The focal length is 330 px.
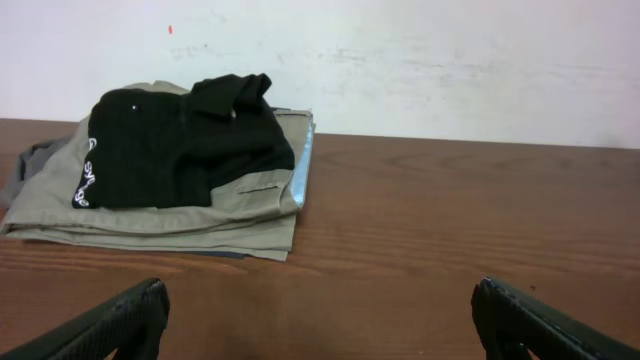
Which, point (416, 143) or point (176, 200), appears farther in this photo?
point (416, 143)

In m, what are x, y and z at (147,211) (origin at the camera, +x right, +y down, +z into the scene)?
(-0.173, 0.030, 0.320)

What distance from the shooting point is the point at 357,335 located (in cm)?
26.6

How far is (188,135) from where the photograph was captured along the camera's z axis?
34.4 cm

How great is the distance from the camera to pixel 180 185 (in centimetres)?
32.6

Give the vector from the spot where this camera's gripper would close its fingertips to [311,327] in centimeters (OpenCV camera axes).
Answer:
(-0.8, 8.8, 17.3)

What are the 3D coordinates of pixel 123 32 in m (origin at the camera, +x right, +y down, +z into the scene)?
(-0.306, -0.228, 0.494)

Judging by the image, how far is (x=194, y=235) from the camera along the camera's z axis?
327mm

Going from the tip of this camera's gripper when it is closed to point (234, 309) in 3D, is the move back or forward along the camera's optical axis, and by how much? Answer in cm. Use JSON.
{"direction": "forward", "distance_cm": 18.3}

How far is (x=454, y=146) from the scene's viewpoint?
1.995 feet

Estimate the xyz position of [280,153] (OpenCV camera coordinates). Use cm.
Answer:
(-4.8, -3.1, 36.9)

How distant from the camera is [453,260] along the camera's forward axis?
0.349 metres

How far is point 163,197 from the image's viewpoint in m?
0.317

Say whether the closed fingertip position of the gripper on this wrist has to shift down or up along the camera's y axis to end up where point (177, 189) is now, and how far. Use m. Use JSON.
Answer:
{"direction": "up", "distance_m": 0.025}

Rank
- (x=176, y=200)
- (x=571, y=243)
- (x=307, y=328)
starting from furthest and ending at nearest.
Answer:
(x=571, y=243) > (x=176, y=200) > (x=307, y=328)

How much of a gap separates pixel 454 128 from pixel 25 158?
67.0cm

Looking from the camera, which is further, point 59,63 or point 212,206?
point 59,63

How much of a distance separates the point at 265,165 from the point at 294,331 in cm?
17.6

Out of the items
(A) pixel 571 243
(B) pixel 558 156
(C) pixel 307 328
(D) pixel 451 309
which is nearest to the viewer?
(C) pixel 307 328

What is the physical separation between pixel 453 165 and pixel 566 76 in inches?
10.64

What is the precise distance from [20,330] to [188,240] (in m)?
0.136

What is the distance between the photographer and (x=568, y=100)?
23.45 inches

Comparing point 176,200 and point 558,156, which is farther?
point 558,156

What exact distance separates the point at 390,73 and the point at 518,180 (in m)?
0.272

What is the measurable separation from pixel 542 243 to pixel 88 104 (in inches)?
28.22

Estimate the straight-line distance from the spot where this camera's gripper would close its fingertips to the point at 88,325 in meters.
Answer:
0.056

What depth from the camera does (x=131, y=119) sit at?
349 millimetres
